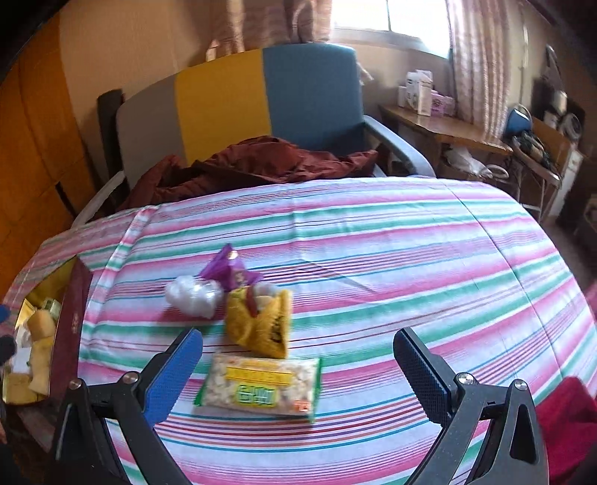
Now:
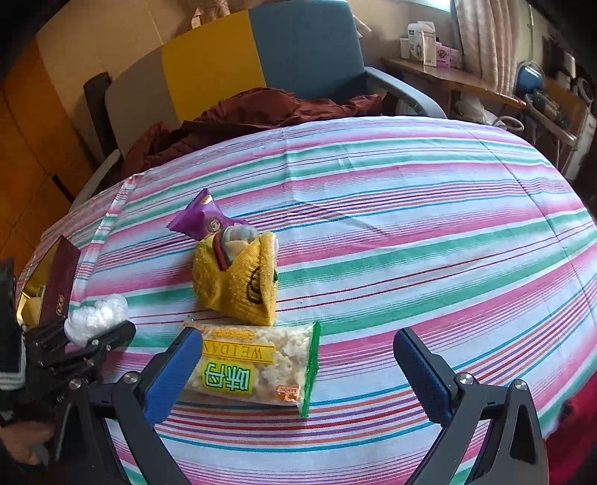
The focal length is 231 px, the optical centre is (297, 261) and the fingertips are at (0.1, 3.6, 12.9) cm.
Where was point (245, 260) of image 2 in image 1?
[270, 311]
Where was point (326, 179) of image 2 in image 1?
[327, 241]
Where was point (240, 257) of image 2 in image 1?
[267, 309]
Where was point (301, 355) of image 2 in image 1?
[311, 380]
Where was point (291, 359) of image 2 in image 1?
[304, 382]
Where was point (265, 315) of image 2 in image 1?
[282, 351]
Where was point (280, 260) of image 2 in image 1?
[292, 310]
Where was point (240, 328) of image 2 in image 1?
[264, 360]
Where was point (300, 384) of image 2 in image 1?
[310, 399]
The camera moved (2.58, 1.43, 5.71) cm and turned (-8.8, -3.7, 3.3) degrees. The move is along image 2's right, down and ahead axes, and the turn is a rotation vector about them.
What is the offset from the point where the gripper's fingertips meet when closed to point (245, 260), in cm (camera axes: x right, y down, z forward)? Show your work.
Same point in image 1: (270, 311)
Lens distortion: small
Without the rotation = (270, 311) rotated by (8.8, 3.7, -3.3) degrees = (287, 276)
Disparity in x = 287 - 245 = 42 px
Pixels from centre = 287 - 297 = -10 px
Depth = (focal length * move right - pixels from centre * move ahead) / disparity = (231 * 2.58 - (-10) * 5.71) / 42 = (595.98 - (-57.1)) / 42 = 653.08 / 42 = 15.5 cm
Right of the camera = (x - centre x) * depth / focal length = (245 - 297) * 15.5 / 231 = -3.5 cm
Down from the camera = (y - centre y) * depth / focal length = (260 - 261) * 15.5 / 231 = -0.1 cm
From the fingertips = (right, down, depth) - fingertips = (-3.5, -0.1, 15.5) - (0.1, 3.6, 12.9) = (-3.6, -3.7, 2.6) cm
Would closing now pinch that exact spot? no
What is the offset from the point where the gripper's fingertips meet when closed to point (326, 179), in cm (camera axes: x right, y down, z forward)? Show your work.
Same point in image 1: (327, 241)
Lens distortion: too large to triangulate
Depth: about 24.3 cm
Right of the camera: about 3.2 cm
Down from the camera: about -9.1 cm
From the fingertips = (right, down, depth) - fingertips = (3.2, -9.1, 24.3) - (0.1, 3.6, 12.9) = (3.1, -12.7, 11.4) cm
Would closing now pinch that exact spot? no
